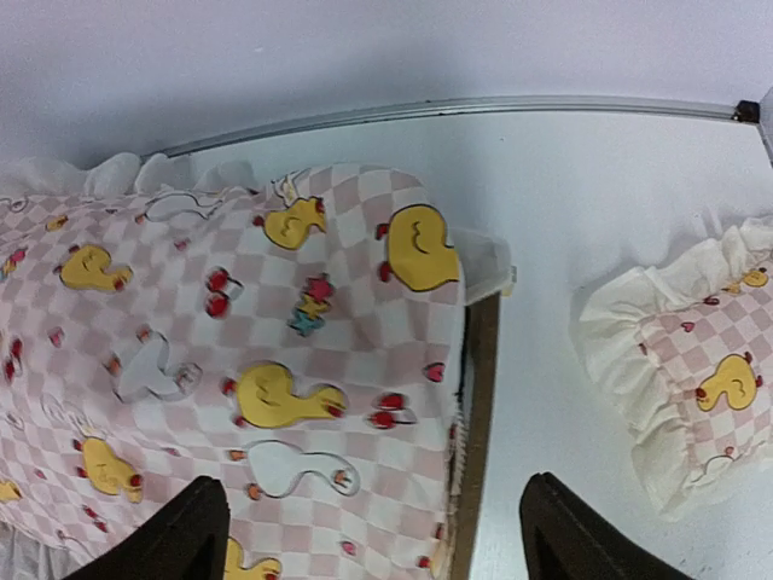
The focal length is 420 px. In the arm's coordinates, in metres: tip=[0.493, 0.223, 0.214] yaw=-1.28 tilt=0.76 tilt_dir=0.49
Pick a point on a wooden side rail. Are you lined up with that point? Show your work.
Wooden side rail: pixel (482, 412)
Going straight down, the gripper lands at: (410, 462)
Gap right in the image: about 0.032 m
Gap up in the image: about 0.020 m
Image right, in the arm's axes = (cos(yaw), sin(yaw)) = (cos(-1.28), sin(-1.28)) = (0.287, -0.958)
Image up, in the arm's axes = (-sin(yaw), cos(yaw)) = (0.958, 0.287)
Move = gap right * image right + gap up * image up = 0.032 * (0.287, -0.958) + 0.020 * (0.958, 0.287) = (0.028, -0.025) m
Goal = tip + move = (0.493, 0.223) + (0.028, -0.025) = (0.521, 0.198) m
Length of the move = sqrt(0.028^2 + (-0.025)^2) = 0.038 m
Lined up (within 0.02 m)? 0.038 >= 0.02, so no
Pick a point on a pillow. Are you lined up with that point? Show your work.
Pillow: pixel (689, 364)
Going straight down, the gripper lands at: (410, 462)
Gap right in the image: about 0.183 m
Gap up in the image: about 0.035 m
Image right, in the arm's axes = (cos(yaw), sin(yaw)) = (cos(-1.28), sin(-1.28)) = (0.287, -0.958)
Image up, in the arm's axes = (-sin(yaw), cos(yaw)) = (0.958, 0.287)
Move = gap right * image right + gap up * image up = 0.183 * (0.287, -0.958) + 0.035 * (0.958, 0.287) = (0.086, -0.165) m
Goal = tip + move = (0.493, 0.223) + (0.086, -0.165) = (0.579, 0.058) m
Length of the move = sqrt(0.086^2 + (-0.165)^2) = 0.186 m
Lined up (within 0.02 m)? 0.186 >= 0.02, so no
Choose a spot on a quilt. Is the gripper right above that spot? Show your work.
Quilt: pixel (243, 340)
Going straight down, the gripper lands at: (410, 462)
Gap right in the image: about -0.072 m
Gap up in the image: about 0.054 m
Image right, in the arm's axes = (cos(yaw), sin(yaw)) = (cos(-1.28), sin(-1.28)) = (0.287, -0.958)
Image up, in the arm's axes = (-sin(yaw), cos(yaw)) = (0.958, 0.287)
Move = gap right * image right + gap up * image up = -0.072 * (0.287, -0.958) + 0.054 * (0.958, 0.287) = (0.031, 0.084) m
Goal = tip + move = (0.493, 0.223) + (0.031, 0.084) = (0.524, 0.307) m
Length of the move = sqrt(0.031^2 + 0.084^2) = 0.090 m
Lined up (within 0.02 m)? 0.090 >= 0.02, so no
